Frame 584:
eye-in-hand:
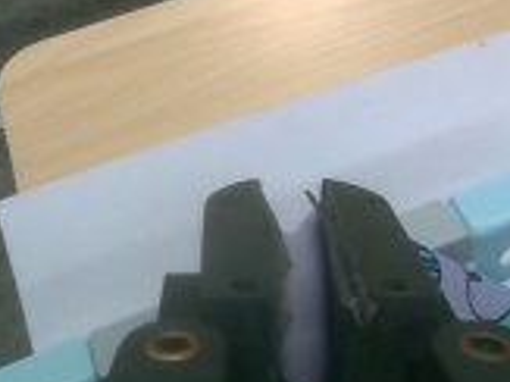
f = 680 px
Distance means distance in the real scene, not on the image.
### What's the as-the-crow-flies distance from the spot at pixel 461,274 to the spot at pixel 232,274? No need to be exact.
7 cm

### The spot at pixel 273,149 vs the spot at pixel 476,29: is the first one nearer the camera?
Yep

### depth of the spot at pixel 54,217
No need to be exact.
24 cm

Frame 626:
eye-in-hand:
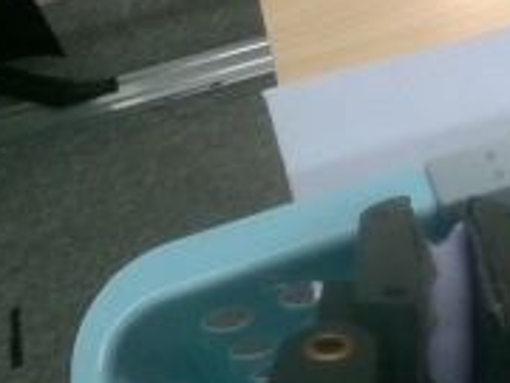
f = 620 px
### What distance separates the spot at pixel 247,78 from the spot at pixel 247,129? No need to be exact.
11 cm

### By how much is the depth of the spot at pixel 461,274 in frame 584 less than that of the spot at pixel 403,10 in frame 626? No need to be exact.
14 cm

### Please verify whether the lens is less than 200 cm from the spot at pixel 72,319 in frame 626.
Yep

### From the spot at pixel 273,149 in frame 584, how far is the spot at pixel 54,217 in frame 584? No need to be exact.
8 cm

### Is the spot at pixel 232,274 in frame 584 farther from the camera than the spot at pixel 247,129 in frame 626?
Nope

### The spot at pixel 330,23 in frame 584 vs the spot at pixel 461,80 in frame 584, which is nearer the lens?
The spot at pixel 461,80 in frame 584

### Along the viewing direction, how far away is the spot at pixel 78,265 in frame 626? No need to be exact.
104 cm

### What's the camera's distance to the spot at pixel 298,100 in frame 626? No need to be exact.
23 cm

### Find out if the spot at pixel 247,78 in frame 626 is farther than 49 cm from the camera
Yep

